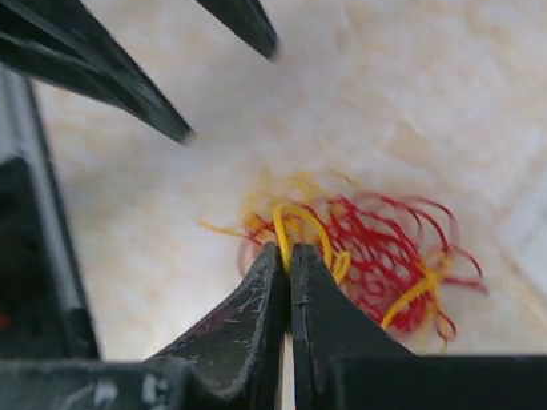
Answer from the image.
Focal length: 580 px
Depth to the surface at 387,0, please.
The depth is 44.5 cm.
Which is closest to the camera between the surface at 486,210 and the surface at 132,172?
the surface at 486,210
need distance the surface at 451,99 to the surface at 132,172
About 24.1 cm, straight-line.
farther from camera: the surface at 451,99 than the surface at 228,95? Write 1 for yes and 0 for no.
0
